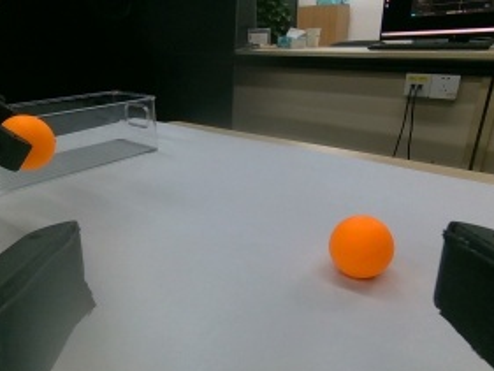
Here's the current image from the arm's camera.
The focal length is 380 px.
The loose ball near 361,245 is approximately 3.8 centimetres in width.
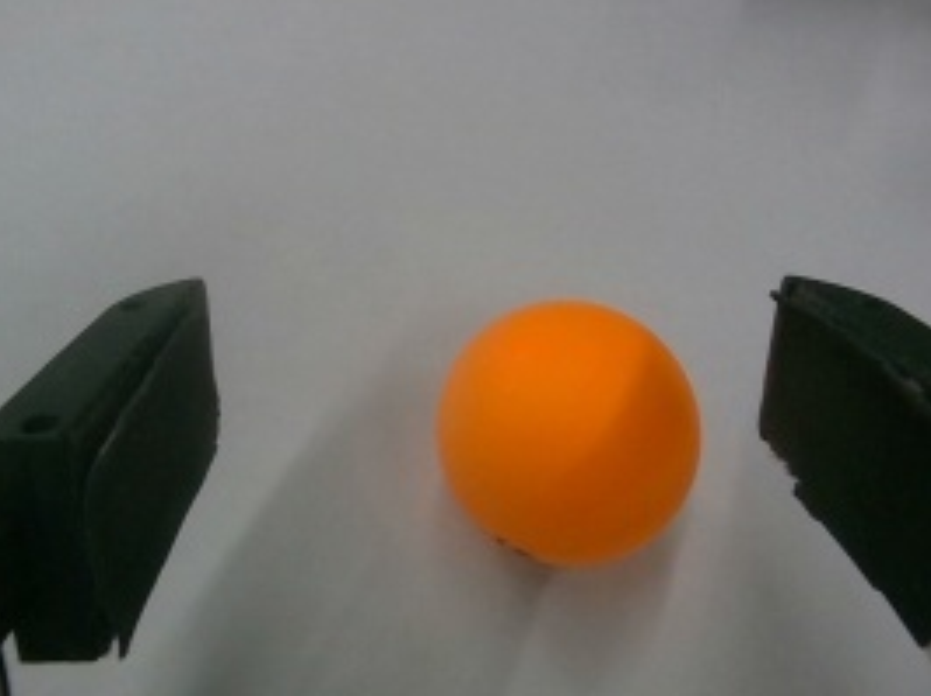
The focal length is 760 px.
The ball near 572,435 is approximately 3.9 centimetres in width.
